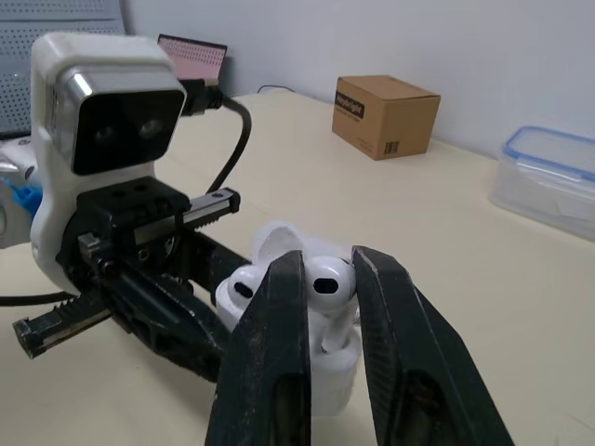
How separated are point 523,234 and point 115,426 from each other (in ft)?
1.415

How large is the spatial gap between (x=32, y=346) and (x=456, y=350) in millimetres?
142

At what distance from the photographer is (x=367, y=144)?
1.835ft

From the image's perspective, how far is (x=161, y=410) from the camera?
0.725 ft

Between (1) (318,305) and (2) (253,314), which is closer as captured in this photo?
(2) (253,314)

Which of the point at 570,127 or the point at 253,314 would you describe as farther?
the point at 570,127

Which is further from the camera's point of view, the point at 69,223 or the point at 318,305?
the point at 69,223

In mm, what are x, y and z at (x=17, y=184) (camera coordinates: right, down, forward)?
(-132, -19, 168)

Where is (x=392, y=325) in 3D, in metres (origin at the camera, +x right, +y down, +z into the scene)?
(0.017, 0.018, 0.065)

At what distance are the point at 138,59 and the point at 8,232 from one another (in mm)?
119

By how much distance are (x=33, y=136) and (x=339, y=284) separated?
0.126 meters

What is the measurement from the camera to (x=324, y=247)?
0.108 metres

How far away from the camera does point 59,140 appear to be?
0.416ft

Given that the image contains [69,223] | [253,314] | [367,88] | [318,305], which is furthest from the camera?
[367,88]

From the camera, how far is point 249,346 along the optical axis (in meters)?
0.063

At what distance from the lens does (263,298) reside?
7.3cm

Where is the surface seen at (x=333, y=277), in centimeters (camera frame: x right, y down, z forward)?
(0.9, 1.3, 9.3)

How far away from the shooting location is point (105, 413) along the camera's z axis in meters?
0.217

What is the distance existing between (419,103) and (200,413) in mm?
484

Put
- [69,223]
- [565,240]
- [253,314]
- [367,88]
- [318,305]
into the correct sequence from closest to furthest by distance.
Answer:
[253,314], [318,305], [69,223], [565,240], [367,88]

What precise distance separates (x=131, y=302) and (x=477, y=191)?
480 millimetres

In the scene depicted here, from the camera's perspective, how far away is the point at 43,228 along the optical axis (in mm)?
146

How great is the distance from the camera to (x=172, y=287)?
0.123m
